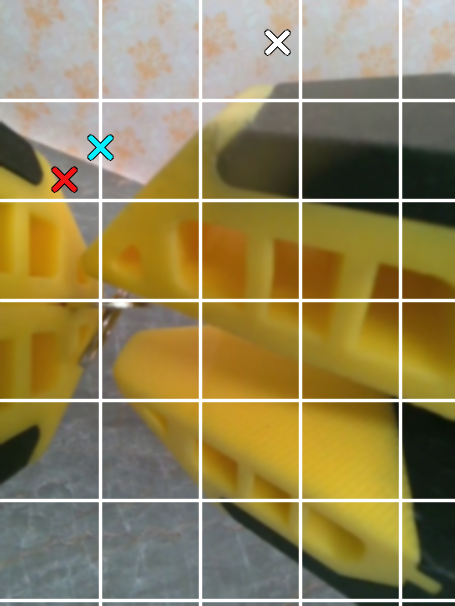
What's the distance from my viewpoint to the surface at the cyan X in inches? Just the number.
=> 23.3
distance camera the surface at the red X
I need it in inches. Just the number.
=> 20.4
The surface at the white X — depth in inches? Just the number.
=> 20.1
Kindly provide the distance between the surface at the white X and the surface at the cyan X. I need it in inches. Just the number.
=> 11.7
